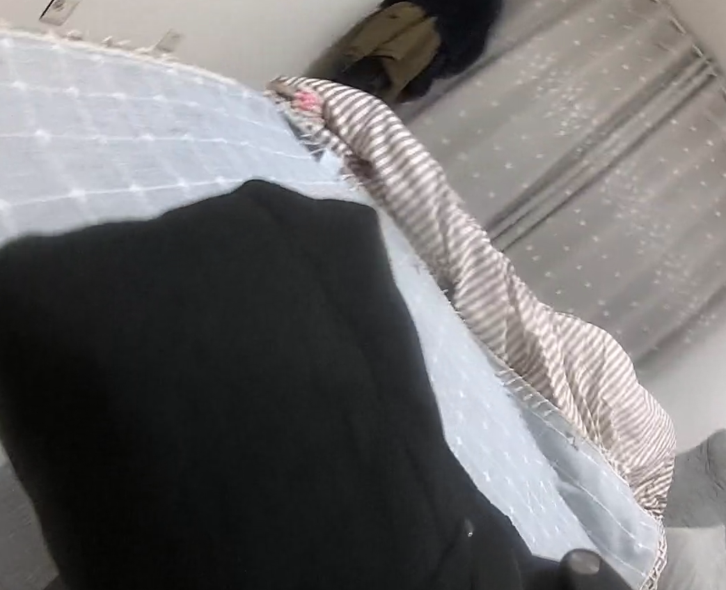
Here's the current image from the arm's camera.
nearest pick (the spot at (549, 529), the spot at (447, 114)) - The spot at (549, 529).
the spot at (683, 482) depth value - 1.50 metres.
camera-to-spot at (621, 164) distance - 2.33 metres.
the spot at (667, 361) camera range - 2.55 metres.
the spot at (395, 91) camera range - 2.32 metres.
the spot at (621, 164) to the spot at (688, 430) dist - 1.68 metres.
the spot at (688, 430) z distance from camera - 1.93 metres.
